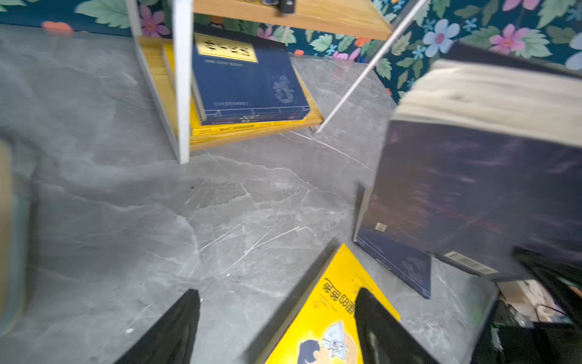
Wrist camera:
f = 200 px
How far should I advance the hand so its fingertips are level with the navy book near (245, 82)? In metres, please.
0.274 metres
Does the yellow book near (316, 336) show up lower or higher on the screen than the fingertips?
lower
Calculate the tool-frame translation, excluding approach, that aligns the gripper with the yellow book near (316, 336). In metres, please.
0.050 metres right; 0.193 metres down
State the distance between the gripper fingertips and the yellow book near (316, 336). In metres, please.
0.219 metres
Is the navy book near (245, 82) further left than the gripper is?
yes
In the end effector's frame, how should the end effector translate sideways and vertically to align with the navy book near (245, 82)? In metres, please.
0.046 metres left; 0.079 metres up
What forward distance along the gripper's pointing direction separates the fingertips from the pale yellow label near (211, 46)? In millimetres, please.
278 millimetres
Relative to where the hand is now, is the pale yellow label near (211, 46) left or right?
left
